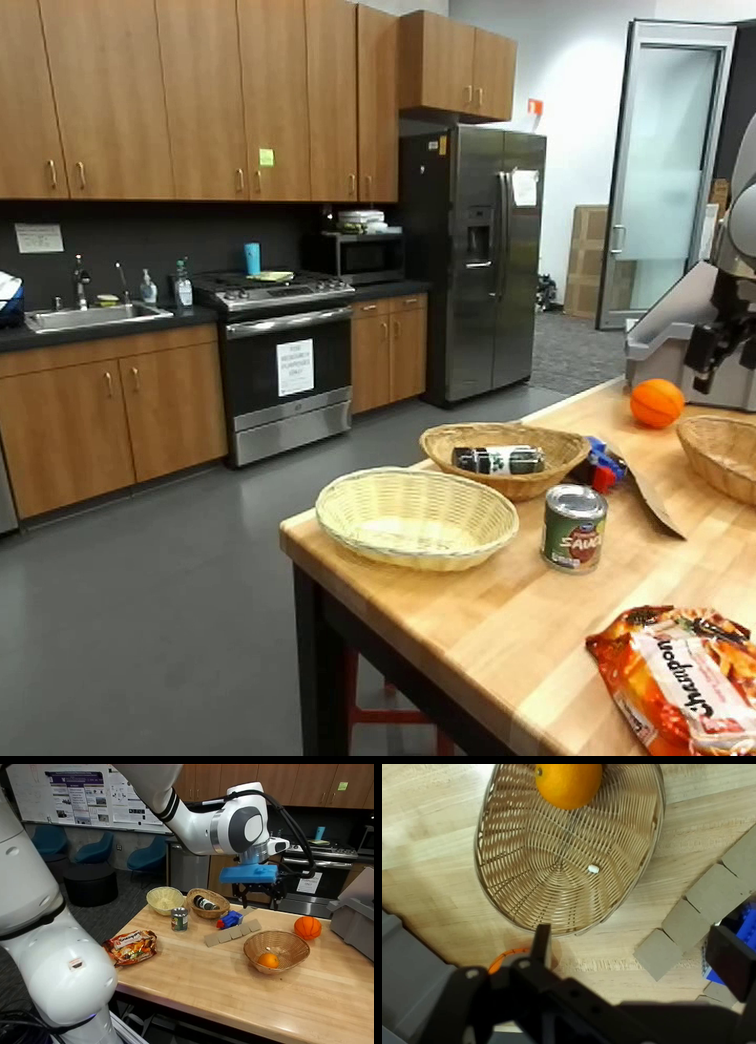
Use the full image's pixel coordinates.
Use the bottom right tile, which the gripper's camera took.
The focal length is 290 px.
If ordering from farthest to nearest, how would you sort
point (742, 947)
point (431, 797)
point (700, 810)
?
point (431, 797) → point (700, 810) → point (742, 947)

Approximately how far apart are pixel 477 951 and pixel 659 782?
370 millimetres

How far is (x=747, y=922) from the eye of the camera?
0.902ft

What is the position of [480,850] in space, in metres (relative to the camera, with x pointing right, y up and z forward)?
(-0.091, 0.055, 0.296)

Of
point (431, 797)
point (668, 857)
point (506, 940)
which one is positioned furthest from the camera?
point (506, 940)

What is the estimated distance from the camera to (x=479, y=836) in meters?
0.287

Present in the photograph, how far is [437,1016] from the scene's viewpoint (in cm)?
8.6

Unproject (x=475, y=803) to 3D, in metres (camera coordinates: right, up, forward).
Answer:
(-0.106, 0.114, 0.328)

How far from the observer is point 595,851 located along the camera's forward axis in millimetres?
312

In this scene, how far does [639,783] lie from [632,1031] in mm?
225

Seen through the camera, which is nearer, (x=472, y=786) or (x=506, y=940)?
(x=472, y=786)

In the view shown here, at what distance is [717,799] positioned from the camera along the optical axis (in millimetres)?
258

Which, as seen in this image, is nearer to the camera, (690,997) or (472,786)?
(472,786)

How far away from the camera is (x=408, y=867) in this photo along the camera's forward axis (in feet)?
1.337

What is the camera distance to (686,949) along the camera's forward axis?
31.9 centimetres

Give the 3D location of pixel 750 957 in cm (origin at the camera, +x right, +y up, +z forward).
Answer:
(7.9, -2.3, 12.2)

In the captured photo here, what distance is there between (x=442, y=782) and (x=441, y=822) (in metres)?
0.049

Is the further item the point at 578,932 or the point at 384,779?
the point at 384,779

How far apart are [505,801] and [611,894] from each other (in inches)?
5.53

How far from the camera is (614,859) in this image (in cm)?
30.1

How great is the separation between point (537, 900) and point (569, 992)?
26.1cm

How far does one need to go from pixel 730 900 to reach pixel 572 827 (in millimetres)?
174

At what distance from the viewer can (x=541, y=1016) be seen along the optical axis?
0.096 m
